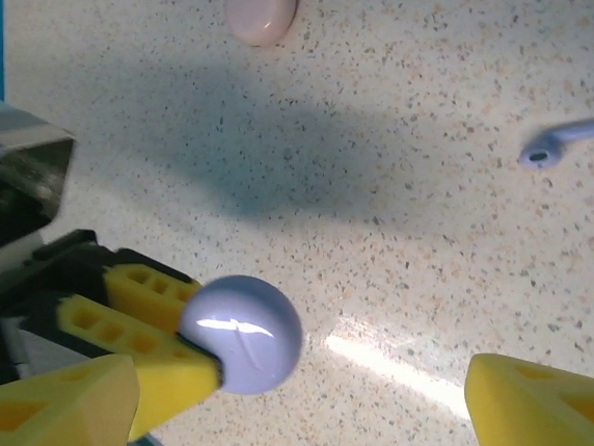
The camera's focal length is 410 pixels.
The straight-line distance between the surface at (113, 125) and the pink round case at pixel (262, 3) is 204 millimeters.
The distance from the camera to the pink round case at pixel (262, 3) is 235 millimeters.
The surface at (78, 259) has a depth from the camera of 176 millimeters.
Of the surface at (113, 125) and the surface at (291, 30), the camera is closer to the surface at (291, 30).
